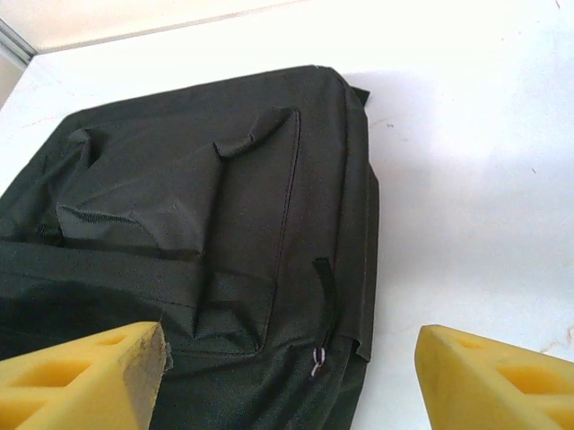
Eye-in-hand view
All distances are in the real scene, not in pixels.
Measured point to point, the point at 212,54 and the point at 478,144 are 39.0 cm apart.
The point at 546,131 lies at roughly 31.6 cm from the camera.
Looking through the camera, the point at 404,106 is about 37.5 cm away.
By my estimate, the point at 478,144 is 33.0 cm from the camera.
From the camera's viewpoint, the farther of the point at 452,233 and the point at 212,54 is the point at 212,54.
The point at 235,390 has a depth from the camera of 20.6 cm.
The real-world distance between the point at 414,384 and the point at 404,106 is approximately 27.1 cm.
